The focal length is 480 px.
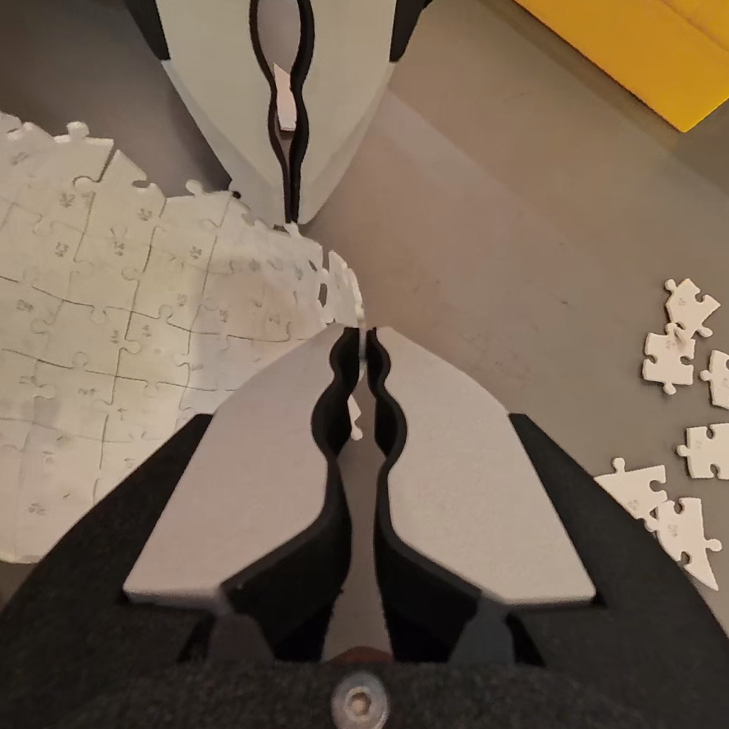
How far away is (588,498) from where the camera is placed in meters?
0.08

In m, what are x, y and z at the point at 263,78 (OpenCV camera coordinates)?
(-0.026, -0.075, 0.127)

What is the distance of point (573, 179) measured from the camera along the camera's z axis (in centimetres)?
27.9

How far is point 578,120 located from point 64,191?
0.919ft

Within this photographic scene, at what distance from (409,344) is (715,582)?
21.5 centimetres

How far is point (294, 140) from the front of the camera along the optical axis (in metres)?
0.15

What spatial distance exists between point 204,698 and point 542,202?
0.922 ft

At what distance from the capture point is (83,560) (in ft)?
0.22

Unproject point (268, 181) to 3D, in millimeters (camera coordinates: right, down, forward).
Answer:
(-29, -54, 144)

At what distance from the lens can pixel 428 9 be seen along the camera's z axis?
300mm

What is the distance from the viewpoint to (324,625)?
0.637 feet

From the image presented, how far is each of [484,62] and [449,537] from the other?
0.31 metres

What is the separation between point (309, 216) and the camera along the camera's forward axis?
0.531 ft

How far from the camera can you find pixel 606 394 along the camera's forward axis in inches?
9.58

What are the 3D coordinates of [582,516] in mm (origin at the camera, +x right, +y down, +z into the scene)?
(34, 24, 74)

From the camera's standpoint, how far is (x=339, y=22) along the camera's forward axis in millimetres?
123
